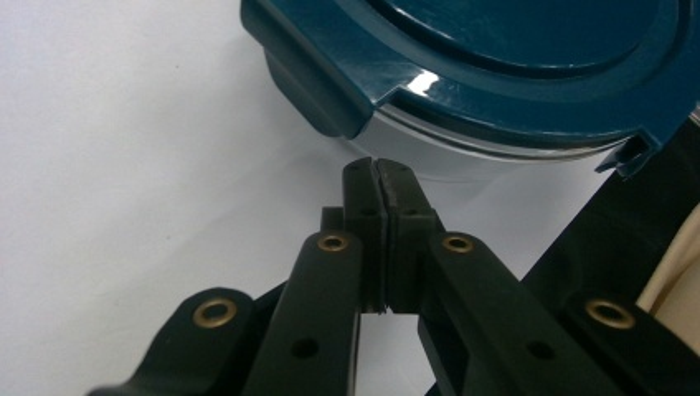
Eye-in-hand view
### Could you tell me how far apart the spot at pixel 588,139 and the lid @ 504,66 really are? Report lengths in centimetres.
approx 3.0 cm

### By what amount is the spot at pixel 103,76 deeper than the lid @ 504,66? Report lengths in centimetres.
About 4.7 cm.

### how far is the spot at pixel 487,301 from the spot at pixel 91,352 in real life
Report lengths in centimetres.
About 12.0 cm.

### What depth would a depth sensor at the camera report for the spot at pixel 236,23? Report lengths in centimetres.
I'd say 16.5 cm.

### Need to know the nearer one: the spot at pixel 487,301 or the spot at pixel 588,139.
The spot at pixel 487,301, I think.

### Tell me the distance between the camera and the spot at pixel 643,38. Report lengths in centimetres.
Depth: 11.1 cm.

### Q: distance between the spot at pixel 664,111 and the spot at pixel 236,23? Report lengths in centimetres.
They're about 16.6 cm apart.

